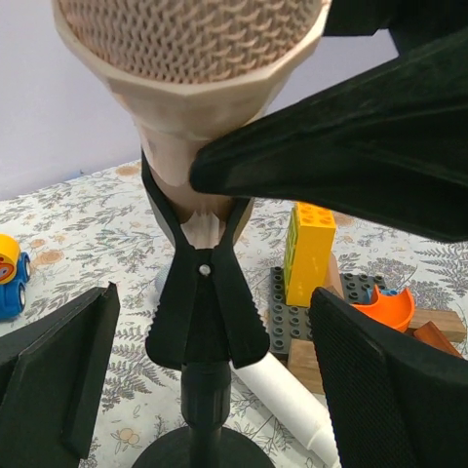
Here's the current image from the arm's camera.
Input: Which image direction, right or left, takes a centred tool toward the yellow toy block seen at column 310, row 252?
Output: right
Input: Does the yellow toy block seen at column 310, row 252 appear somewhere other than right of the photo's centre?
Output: no
